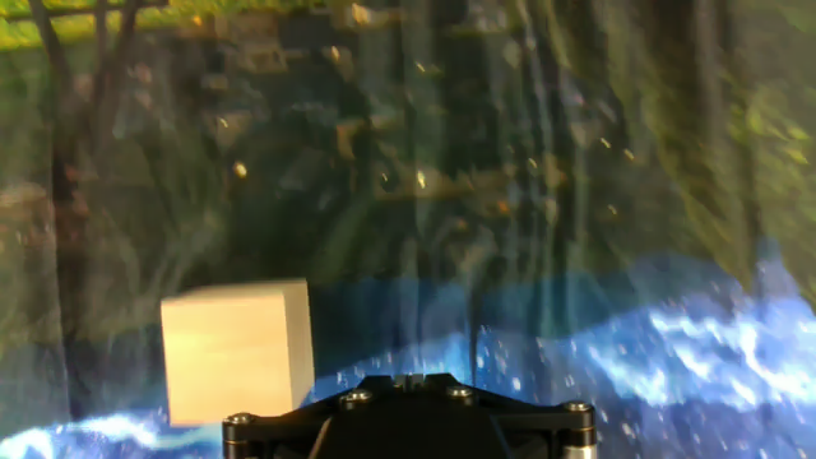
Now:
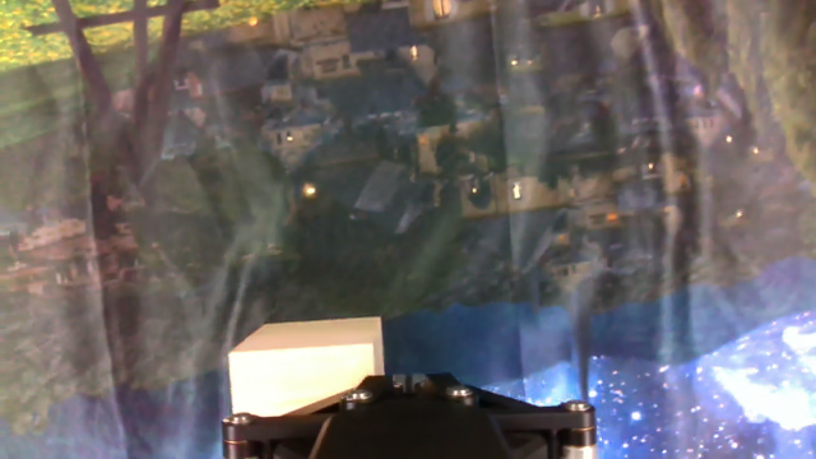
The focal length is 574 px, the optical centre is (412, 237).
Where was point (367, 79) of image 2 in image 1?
[294, 75]
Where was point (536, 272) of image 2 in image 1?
[437, 252]
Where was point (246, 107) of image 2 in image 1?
[188, 95]
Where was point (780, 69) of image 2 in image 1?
[653, 84]
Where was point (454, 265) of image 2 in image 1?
[364, 242]
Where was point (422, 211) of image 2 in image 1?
[339, 192]
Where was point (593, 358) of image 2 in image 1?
[482, 331]
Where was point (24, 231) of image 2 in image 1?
out of view
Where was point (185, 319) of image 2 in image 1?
[127, 280]
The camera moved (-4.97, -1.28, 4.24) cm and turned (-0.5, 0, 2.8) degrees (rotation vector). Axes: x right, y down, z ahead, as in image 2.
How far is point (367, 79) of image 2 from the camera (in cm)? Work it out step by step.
In image 1: (294, 75)
Lens distortion: small
Corrected for the turn = (294, 75) rotated by (0.5, 0, -2.8) degrees = (286, 76)
Disparity in x = 286 - 367 = -81 px
Pixels from centre = 286 - 412 = -126 px
Depth = (focal length * move right - pixels from centre * move ahead) / disparity = (574 * (-4.97) - (-126) * 4.24) / (-81) = (-2852.78 - (-534.24)) / (-81) = -2318.54 / (-81) = 28.6 cm
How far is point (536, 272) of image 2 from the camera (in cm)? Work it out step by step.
In image 1: (437, 252)
Lens distortion: small
Corrected for the turn = (437, 252) rotated by (0.5, 0, -2.8) degrees = (438, 246)
Disparity in x = 438 - 536 = -98 px
Pixels from centre = 438 - 412 = 26 px
Depth = (focal length * move right - pixels from centre * move ahead) / disparity = (574 * (-4.97) - 26 * 4.24) / (-98) = (-2852.78 - 110.24) / (-98) = -2963.02 / (-98) = 30.2 cm
